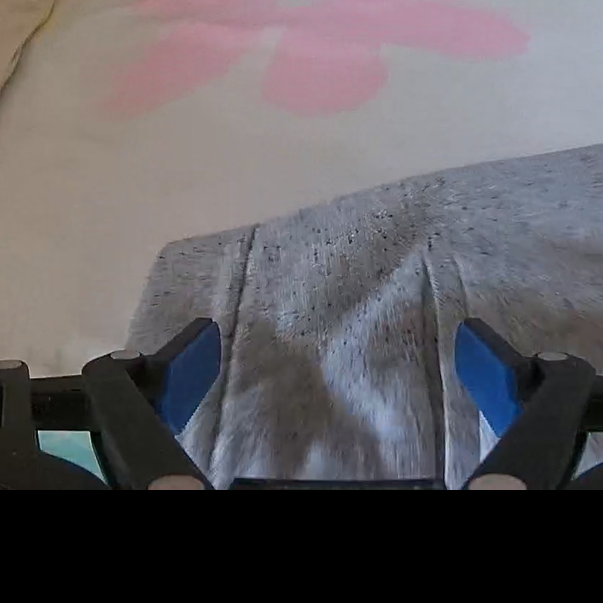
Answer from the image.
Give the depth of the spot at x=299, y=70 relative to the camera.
It's 10.2 inches away.

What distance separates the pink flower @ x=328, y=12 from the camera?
10.9 inches.

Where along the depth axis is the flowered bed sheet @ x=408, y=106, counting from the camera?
Roughly 9.0 inches.

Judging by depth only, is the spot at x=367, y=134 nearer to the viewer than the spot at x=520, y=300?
No.

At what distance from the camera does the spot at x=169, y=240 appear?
Roughly 8.9 inches from the viewpoint.

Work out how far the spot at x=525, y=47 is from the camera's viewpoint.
Looks like 9.1 inches.

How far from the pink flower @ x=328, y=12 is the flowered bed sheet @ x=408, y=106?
approx 3.4 inches

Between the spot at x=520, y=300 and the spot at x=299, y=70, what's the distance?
My estimate is 6.4 inches.

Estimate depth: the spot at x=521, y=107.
Close to 8.5 inches.

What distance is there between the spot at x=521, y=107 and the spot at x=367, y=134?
Straight line: 2.7 inches.

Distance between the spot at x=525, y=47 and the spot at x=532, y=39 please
roughly 0.3 inches

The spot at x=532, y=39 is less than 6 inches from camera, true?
No.

